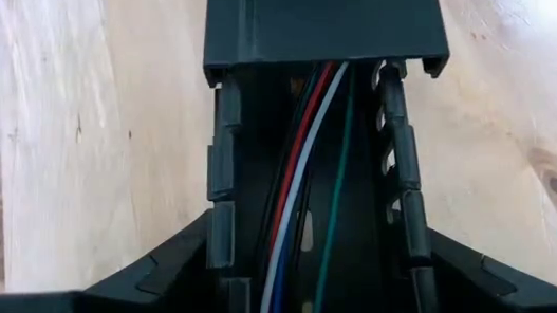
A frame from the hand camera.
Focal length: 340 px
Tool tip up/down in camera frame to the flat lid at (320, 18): up
